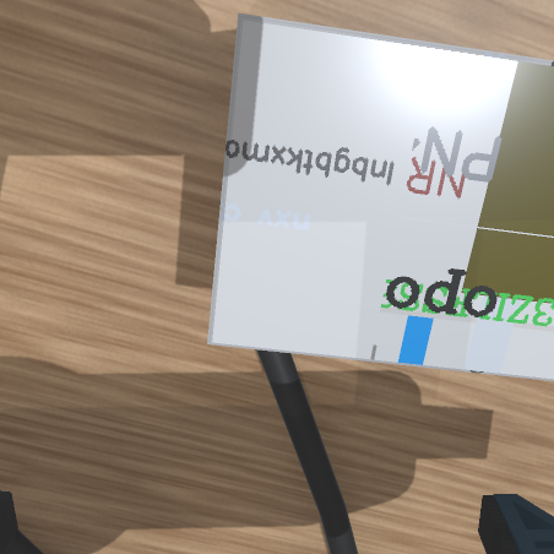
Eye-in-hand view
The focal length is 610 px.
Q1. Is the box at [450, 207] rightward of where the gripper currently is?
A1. yes

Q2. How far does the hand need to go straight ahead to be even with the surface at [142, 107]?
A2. approximately 3.3 centimeters

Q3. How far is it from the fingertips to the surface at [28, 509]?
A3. approximately 7.3 centimeters

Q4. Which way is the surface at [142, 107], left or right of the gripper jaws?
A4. left

